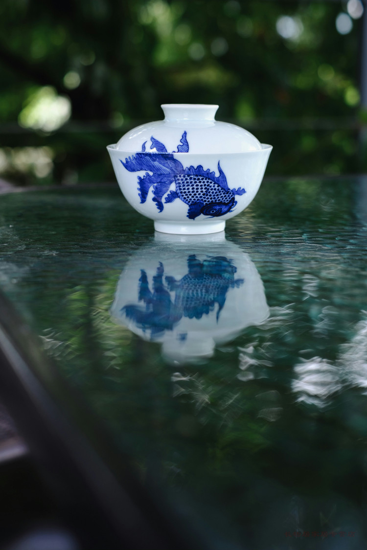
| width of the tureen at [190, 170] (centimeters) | 9.9 |
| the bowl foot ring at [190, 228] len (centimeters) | 4.8 |
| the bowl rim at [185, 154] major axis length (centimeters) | 11.2 |
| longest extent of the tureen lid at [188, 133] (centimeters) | 8.6 |
